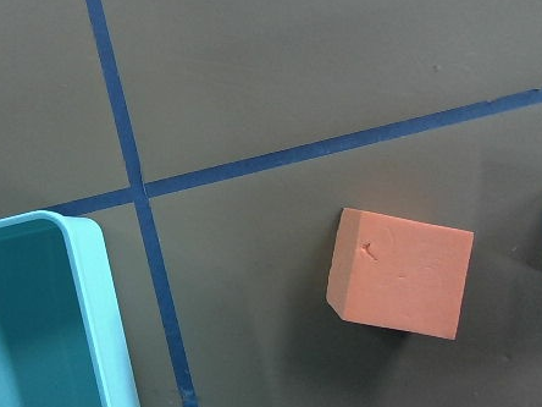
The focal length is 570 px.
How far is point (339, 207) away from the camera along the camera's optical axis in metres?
0.373

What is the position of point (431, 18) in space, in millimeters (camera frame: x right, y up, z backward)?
(104, 120, -373)

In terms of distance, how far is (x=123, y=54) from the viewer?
0.356 metres

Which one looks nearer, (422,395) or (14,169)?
(14,169)

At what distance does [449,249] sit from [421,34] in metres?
0.145

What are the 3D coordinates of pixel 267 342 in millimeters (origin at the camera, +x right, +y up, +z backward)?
(-2, -89, -372)

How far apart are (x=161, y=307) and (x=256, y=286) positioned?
0.206 ft

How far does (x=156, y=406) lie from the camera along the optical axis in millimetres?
367

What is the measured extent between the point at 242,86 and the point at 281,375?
18.8 centimetres

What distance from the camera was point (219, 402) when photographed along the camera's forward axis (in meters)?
0.371

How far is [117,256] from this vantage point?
36.1 centimetres

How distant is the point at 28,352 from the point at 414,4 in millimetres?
334

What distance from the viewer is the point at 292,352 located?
374 mm

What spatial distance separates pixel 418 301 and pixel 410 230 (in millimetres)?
38

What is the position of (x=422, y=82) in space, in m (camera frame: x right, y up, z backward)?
(0.098, 0.079, -0.374)

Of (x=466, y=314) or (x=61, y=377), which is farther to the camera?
(x=466, y=314)

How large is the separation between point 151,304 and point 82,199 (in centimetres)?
8.1

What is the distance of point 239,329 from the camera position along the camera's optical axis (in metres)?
0.370

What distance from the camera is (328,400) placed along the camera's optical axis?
0.377 meters

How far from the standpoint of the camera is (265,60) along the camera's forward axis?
0.365m
